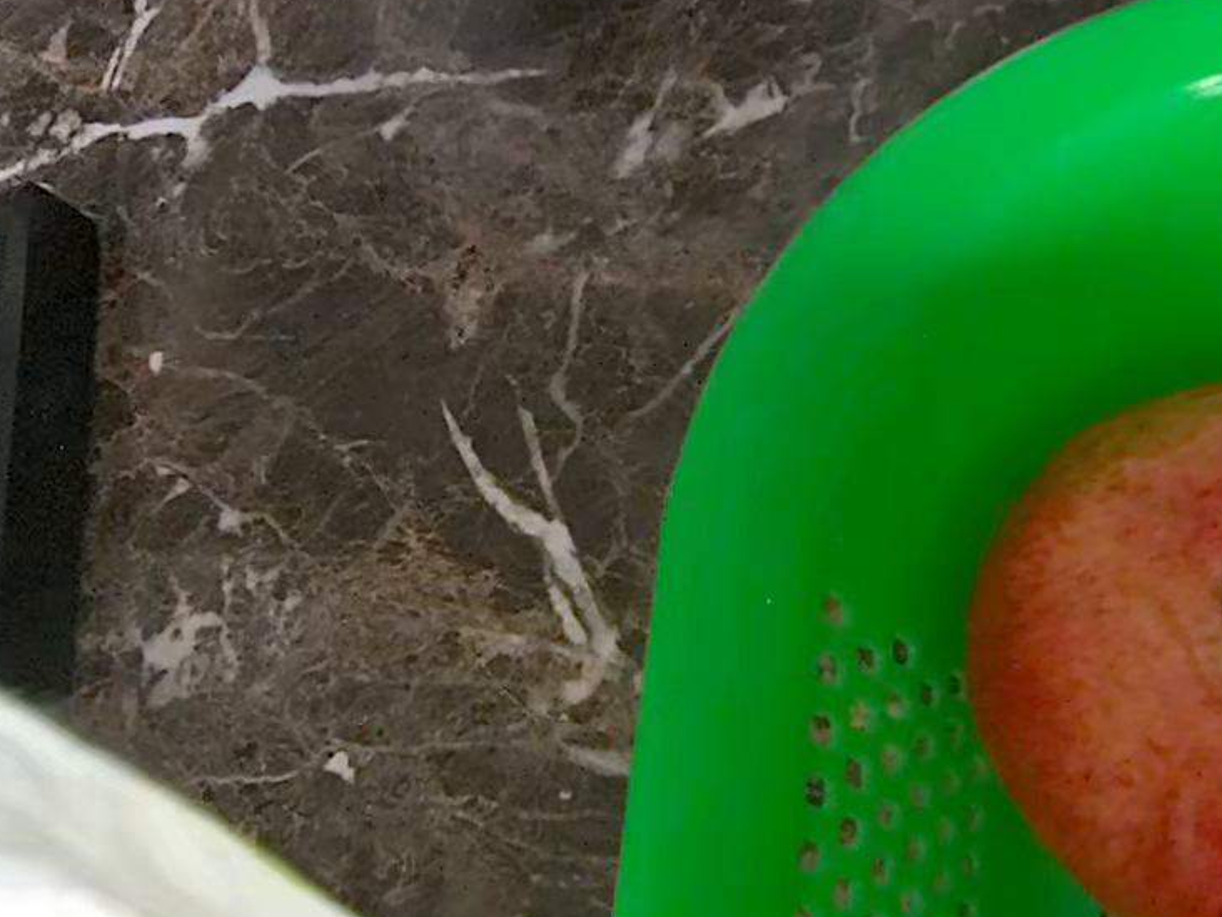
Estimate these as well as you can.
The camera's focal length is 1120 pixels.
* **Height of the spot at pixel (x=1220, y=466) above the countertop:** 68 millimetres
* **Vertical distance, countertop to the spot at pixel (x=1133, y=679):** 71 millimetres
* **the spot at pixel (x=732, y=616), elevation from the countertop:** 96 millimetres
